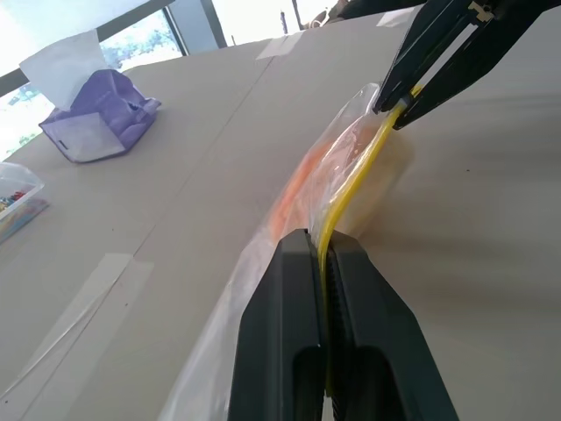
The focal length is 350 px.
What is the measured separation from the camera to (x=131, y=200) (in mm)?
342

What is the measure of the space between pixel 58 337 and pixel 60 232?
0.452 feet

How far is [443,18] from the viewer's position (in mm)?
128

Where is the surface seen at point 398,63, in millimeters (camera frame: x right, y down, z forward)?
(47, -58, 133)

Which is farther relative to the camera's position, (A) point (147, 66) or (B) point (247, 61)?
(A) point (147, 66)

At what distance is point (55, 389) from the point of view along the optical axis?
205 mm

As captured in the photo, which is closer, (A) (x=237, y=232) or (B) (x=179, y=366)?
(B) (x=179, y=366)

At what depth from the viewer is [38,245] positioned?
0.334 metres

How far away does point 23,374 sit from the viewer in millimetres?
221

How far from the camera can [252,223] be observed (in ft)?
0.851

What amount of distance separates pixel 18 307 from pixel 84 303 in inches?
2.60

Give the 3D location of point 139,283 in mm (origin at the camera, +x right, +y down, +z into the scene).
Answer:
(-99, 51, 249)

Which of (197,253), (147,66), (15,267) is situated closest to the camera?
(197,253)

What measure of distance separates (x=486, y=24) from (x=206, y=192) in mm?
235

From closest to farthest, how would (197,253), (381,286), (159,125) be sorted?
(381,286)
(197,253)
(159,125)

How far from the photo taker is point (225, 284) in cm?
22.3

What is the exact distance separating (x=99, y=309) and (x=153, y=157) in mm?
204

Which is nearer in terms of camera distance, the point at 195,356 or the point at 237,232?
the point at 195,356

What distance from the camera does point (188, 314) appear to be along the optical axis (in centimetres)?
21.5

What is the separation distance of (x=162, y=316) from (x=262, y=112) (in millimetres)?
259

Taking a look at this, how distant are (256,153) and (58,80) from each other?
0.856ft

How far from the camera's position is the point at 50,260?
1.009 ft

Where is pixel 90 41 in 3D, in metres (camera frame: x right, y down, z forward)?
(-0.235, -0.217, 0.434)
